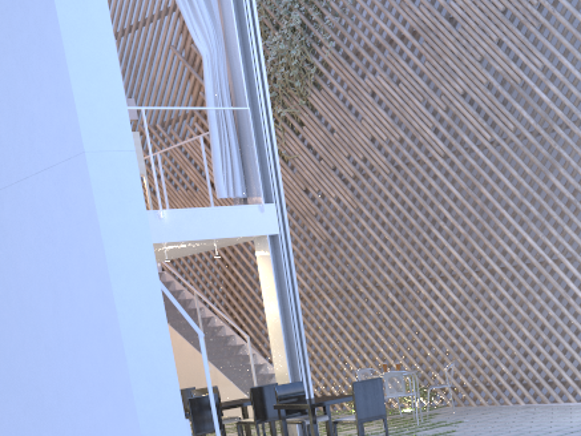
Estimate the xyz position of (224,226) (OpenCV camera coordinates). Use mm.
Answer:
(-372, 61, 6723)

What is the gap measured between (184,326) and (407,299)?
7.77ft

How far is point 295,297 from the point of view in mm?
6931

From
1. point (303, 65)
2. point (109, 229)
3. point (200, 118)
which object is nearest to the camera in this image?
point (109, 229)

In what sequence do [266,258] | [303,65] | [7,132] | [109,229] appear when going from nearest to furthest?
1. [109,229]
2. [7,132]
3. [266,258]
4. [303,65]

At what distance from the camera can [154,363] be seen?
426 centimetres

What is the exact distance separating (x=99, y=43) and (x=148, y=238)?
2.05ft

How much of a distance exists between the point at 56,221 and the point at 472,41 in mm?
4184

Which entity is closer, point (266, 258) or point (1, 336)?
point (1, 336)

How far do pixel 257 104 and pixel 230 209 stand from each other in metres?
0.61

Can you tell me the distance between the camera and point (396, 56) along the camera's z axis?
335 inches

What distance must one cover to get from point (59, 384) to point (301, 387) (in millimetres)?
2005

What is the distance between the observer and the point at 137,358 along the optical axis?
4.22 metres

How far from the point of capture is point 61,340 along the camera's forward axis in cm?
464

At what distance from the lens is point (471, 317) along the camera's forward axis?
8042mm

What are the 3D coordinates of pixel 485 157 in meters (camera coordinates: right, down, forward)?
(1.29, -0.39, 7.93)

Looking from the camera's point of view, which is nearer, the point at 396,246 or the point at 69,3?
the point at 69,3

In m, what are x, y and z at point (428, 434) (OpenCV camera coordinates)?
(0.81, 1.20, 6.64)

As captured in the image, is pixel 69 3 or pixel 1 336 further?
pixel 1 336

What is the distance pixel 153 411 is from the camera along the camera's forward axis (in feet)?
13.8

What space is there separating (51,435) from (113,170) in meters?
1.25

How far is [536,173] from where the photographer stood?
768 centimetres

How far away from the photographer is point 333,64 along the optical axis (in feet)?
29.5
